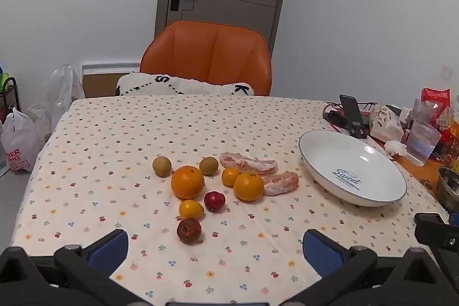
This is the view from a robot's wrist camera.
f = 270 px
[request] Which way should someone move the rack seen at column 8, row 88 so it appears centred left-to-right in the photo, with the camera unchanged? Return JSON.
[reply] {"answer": "right"}
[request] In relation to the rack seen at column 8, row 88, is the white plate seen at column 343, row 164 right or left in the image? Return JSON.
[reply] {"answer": "right"}
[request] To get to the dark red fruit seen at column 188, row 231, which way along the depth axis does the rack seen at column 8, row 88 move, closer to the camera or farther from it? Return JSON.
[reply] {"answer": "closer"}
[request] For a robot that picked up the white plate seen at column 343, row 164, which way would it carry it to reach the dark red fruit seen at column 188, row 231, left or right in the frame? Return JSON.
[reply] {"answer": "left"}
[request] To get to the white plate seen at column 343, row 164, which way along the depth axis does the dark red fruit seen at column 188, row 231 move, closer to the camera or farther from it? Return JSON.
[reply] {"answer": "farther"}
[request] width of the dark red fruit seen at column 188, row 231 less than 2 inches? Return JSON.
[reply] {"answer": true}
